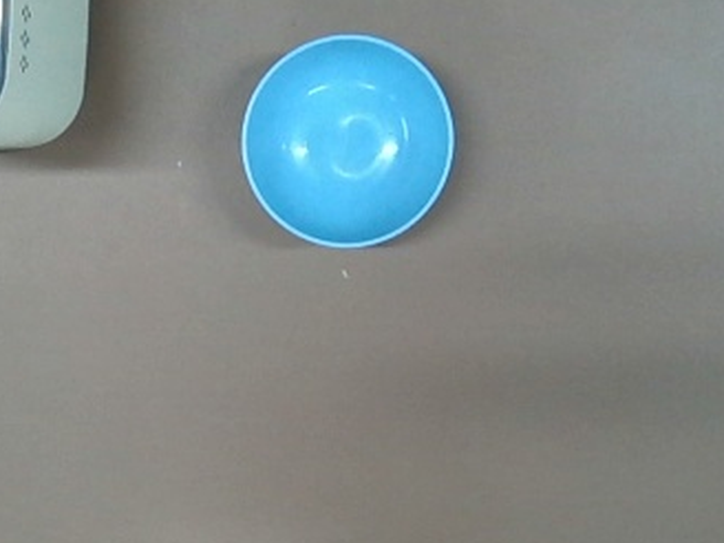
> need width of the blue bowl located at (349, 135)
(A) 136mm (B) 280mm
(A) 136mm
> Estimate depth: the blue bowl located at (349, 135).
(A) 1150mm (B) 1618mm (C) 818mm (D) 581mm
(D) 581mm
